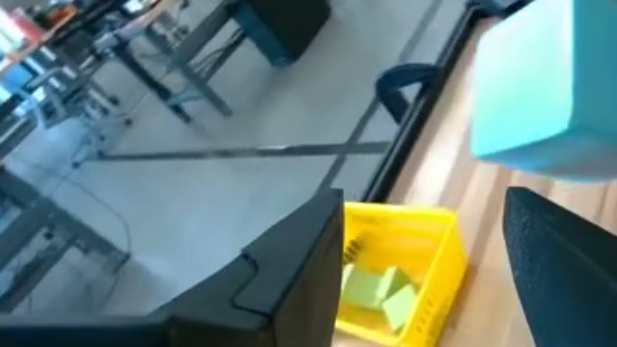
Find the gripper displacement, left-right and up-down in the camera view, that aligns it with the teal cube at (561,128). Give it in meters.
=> Lining the jaws up with the teal cube at (561,128) requires a translation of 0.019 meters right and 0.027 meters up.
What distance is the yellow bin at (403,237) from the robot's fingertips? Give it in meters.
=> Distance from the claw tips to the yellow bin is estimated at 0.381 meters.
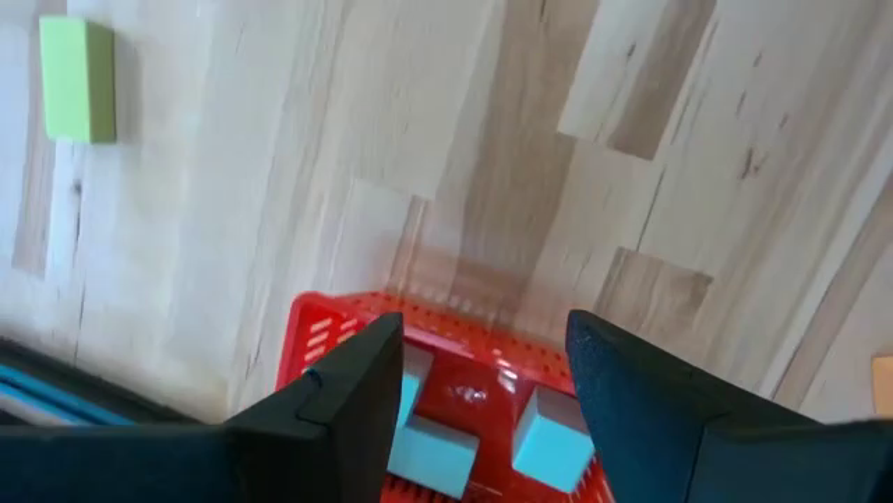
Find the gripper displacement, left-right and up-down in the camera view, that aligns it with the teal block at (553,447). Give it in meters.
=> Lining the jaws up with the teal block at (553,447) requires a translation of 0.036 meters right and 0.093 meters down.
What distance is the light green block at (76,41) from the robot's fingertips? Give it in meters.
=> Distance from the claw tips to the light green block at (76,41) is estimated at 0.267 meters.
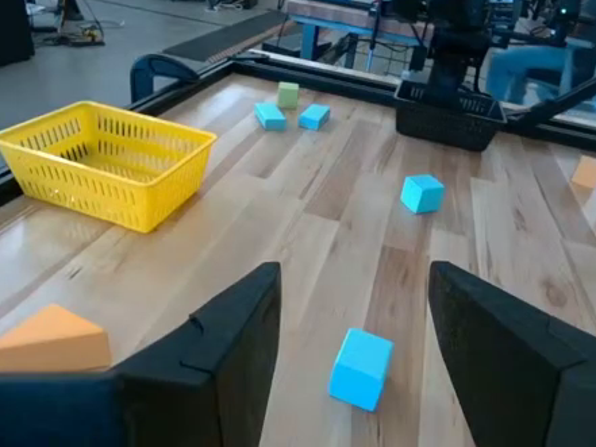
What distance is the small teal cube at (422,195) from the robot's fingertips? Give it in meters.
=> Distance from the claw tips to the small teal cube at (422,195) is estimated at 0.356 meters.
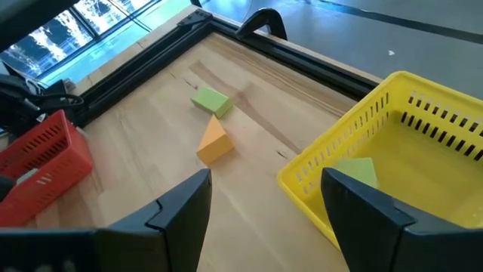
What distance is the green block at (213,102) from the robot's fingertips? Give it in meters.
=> Distance from the claw tips to the green block at (213,102) is estimated at 0.258 meters.
